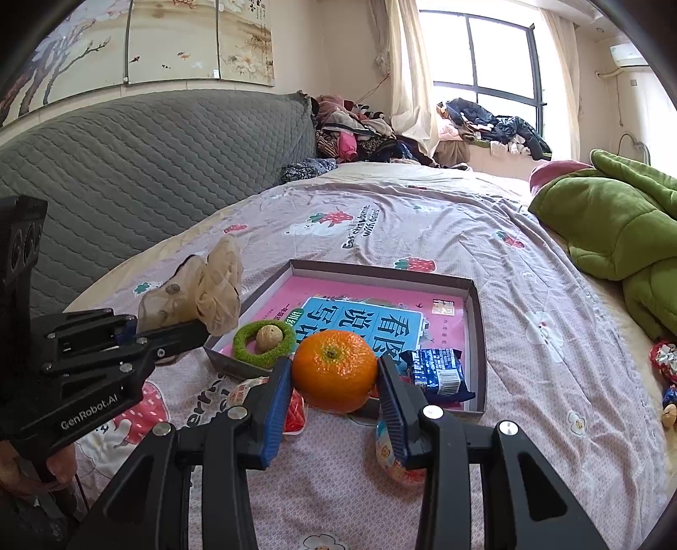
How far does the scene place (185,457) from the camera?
0.060 m

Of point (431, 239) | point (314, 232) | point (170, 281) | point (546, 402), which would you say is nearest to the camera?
point (170, 281)

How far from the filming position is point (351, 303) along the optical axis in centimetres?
36.9

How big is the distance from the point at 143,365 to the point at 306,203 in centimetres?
75.6

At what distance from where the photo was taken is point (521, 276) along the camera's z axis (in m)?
0.382

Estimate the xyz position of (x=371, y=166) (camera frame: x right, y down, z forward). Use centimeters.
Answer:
(21.6, -79.6, 144.0)

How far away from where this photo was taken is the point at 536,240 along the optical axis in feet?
1.547

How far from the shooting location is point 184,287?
136 mm

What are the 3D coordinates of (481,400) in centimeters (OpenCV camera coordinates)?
(12.8, 9.2, 19.0)

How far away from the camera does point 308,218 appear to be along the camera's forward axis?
0.670 metres

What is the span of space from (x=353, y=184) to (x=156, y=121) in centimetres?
78.2

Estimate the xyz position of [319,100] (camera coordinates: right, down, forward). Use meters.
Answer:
(-0.139, -1.585, 1.666)

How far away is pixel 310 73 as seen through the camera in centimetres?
175.0

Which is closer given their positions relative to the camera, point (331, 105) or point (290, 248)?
point (290, 248)

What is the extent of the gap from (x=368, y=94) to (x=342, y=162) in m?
1.182

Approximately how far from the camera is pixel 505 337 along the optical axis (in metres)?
0.282

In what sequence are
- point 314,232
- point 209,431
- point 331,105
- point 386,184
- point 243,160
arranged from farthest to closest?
1. point 331,105
2. point 243,160
3. point 386,184
4. point 314,232
5. point 209,431

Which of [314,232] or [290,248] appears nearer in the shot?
[290,248]

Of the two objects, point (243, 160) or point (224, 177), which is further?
point (243, 160)

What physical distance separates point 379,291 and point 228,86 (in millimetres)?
1548

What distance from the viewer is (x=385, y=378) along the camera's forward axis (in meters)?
0.101

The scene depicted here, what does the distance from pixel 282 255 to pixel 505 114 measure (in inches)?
134.79

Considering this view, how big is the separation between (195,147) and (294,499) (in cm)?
109.2
